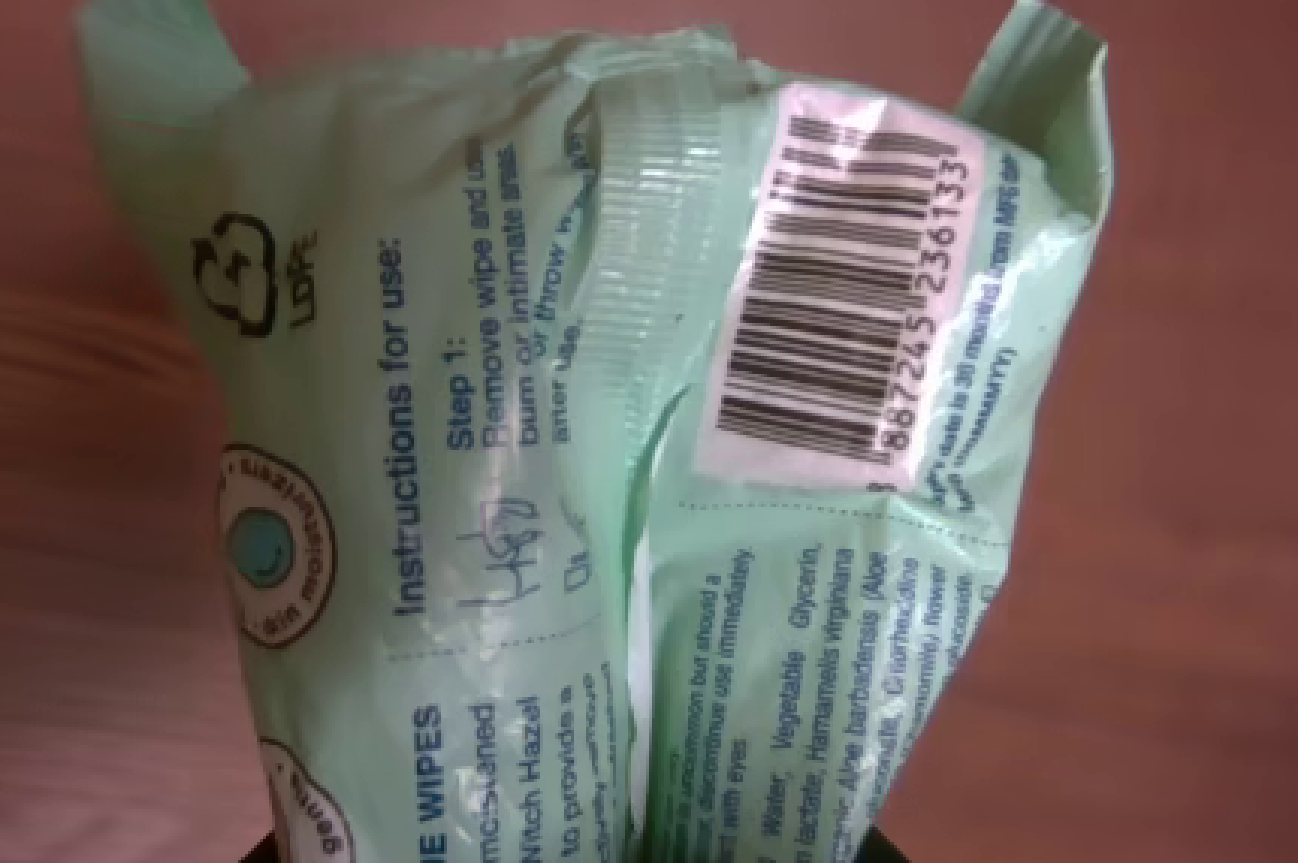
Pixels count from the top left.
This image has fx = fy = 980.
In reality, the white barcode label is 1.5 cm wide.
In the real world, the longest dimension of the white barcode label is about 2.7 cm.
